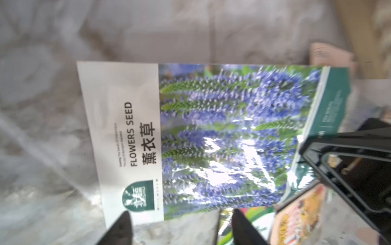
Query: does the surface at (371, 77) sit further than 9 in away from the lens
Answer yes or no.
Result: yes
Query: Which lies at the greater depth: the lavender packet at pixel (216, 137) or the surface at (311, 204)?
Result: The surface at (311, 204) is the farther one.
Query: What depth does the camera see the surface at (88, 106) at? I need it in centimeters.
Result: Close to 8.8 cm.
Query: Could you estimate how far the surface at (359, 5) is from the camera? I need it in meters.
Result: Close to 0.204 m.
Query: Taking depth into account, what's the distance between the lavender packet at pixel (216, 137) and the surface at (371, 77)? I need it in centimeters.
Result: My estimate is 34.7 cm.
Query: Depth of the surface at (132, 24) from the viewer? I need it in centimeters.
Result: I'd say 9.2 cm.
